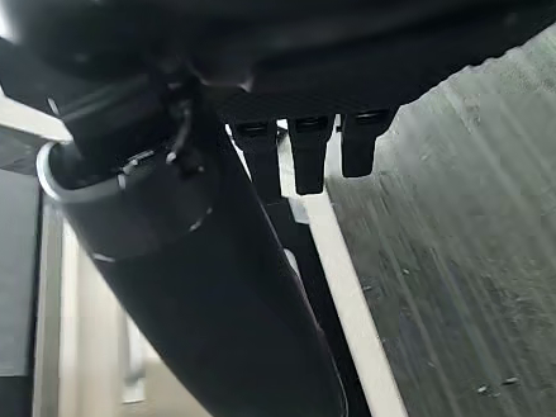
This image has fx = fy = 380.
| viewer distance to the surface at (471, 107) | 0.749 m |
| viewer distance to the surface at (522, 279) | 0.602 m |
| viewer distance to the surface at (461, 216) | 0.705 m |
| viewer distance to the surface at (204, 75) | 0.056 m |
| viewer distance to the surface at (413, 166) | 0.816 m |
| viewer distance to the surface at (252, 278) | 0.070 m |
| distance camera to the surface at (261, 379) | 0.082 m |
